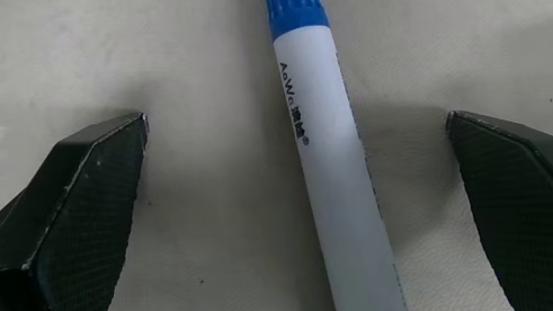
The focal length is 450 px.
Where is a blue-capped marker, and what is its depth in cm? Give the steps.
Pixel: (321, 123)
Endpoints: (298, 146), (357, 131)
Size in the image = √((357 - 298)² + (146 - 131)²) = 61 px
True size ≈ 1.3 cm
Distance from the camera = focal length × true size / size in the image = 450 × 1.3 / 61 = 9.6 cm
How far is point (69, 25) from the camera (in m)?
0.112
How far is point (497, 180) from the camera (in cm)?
8.0
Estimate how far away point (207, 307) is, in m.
0.091
